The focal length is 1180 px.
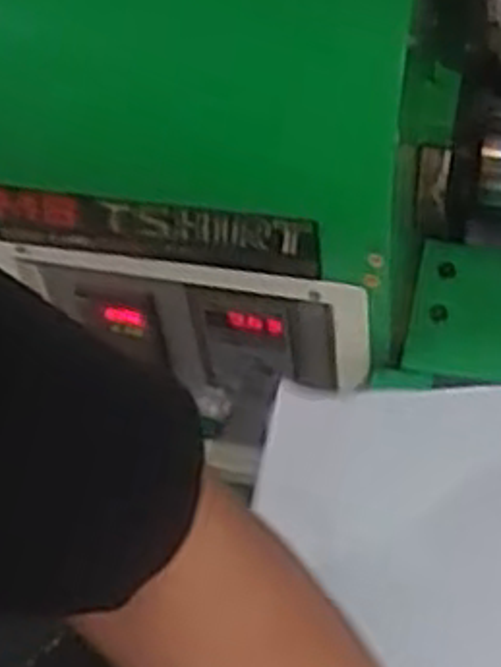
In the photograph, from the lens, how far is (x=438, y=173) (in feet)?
2.260

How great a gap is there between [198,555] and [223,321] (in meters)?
0.332

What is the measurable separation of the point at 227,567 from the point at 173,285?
0.298 meters

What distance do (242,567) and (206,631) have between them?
2.7cm

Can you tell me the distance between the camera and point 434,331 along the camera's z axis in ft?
2.359

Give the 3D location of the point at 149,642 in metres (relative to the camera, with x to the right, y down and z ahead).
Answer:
(-0.035, 0.109, 0.434)

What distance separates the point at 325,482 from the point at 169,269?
149 mm

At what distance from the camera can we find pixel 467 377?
689 mm

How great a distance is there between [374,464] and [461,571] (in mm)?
78

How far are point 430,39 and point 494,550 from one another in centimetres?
28.9

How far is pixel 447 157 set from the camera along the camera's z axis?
684 millimetres

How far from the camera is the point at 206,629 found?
1.402 ft

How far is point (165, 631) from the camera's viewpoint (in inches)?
16.94

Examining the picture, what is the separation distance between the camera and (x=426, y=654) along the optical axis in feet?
1.988

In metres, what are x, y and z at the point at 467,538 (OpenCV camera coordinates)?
(0.116, 0.109, 0.633)

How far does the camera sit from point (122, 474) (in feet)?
1.253

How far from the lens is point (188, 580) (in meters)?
0.423

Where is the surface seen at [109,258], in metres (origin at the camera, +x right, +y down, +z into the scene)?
(-0.080, -0.043, 0.678)
